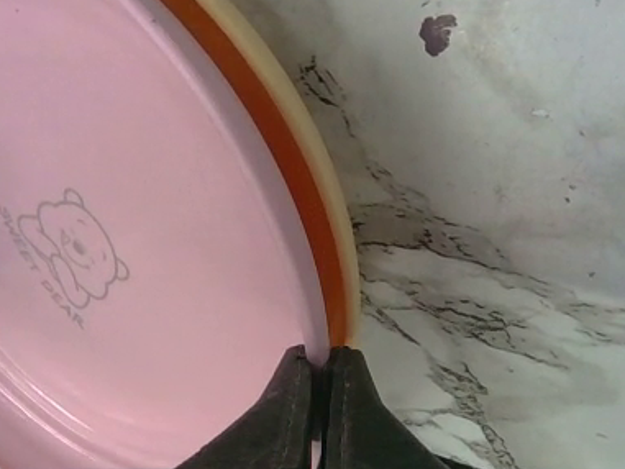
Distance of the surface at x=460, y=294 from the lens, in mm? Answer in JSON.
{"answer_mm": 178}

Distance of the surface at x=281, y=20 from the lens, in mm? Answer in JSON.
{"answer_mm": 162}

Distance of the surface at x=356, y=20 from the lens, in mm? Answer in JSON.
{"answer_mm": 153}

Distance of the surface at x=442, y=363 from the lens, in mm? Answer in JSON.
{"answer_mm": 194}

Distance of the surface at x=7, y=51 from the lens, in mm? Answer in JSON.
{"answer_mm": 173}

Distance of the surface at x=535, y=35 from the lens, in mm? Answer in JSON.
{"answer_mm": 136}

